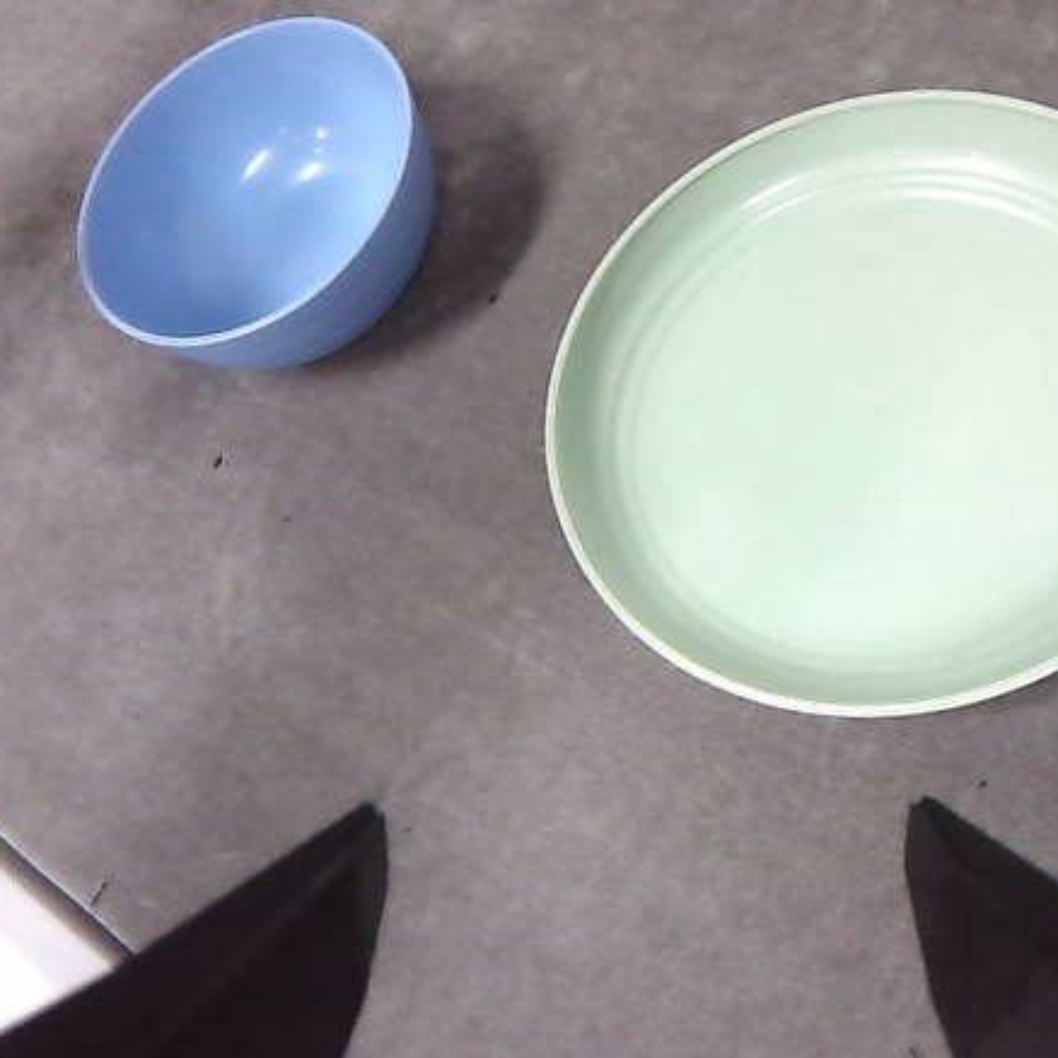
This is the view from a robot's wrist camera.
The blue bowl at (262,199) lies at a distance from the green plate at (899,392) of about 0.27 m.
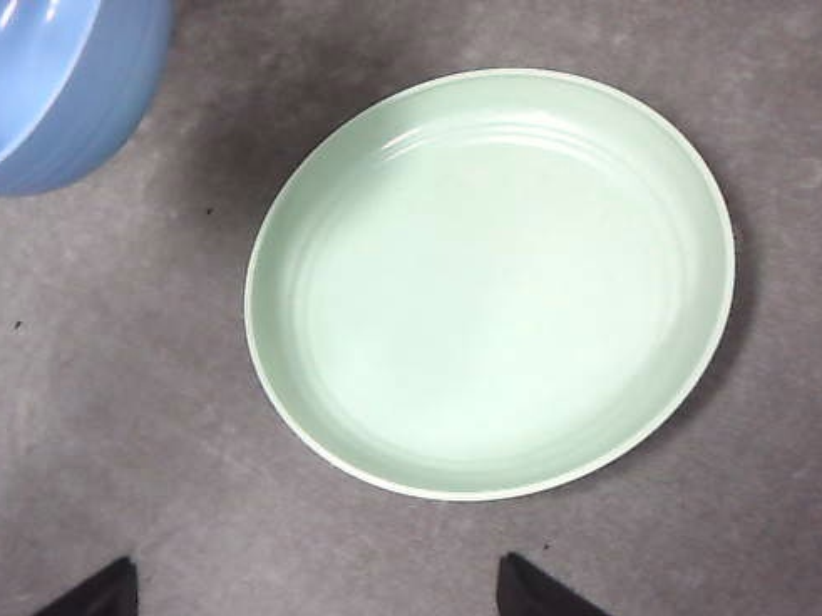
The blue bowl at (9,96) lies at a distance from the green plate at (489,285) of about 0.23 m.
